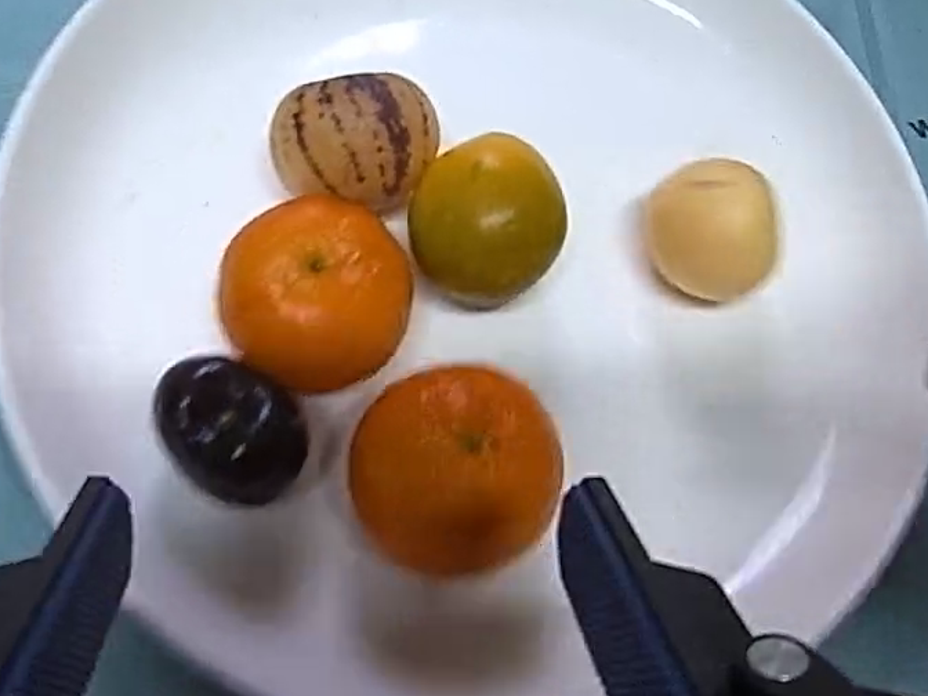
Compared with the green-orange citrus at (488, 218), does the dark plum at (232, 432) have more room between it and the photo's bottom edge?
No.
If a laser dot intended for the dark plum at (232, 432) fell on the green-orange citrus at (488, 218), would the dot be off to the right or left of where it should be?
Right.
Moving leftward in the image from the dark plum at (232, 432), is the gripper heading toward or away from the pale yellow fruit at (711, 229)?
Away from.
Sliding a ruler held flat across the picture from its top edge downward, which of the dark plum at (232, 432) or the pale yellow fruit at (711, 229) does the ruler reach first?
The pale yellow fruit.
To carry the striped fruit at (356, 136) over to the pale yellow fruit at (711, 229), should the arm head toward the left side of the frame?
No.
